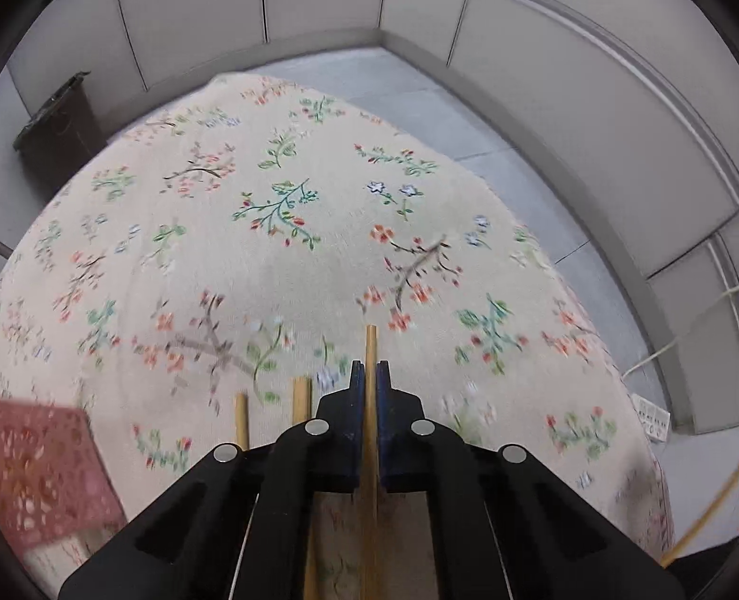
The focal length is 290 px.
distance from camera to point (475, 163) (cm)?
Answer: About 56.5 centimeters.
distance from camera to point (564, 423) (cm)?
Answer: About 12.2 centimeters.
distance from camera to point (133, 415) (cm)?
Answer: About 10.5 centimeters.
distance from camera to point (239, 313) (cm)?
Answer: About 12.7 centimeters.
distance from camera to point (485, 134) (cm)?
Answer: About 61.8 centimeters.
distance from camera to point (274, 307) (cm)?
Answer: About 13.0 centimeters.
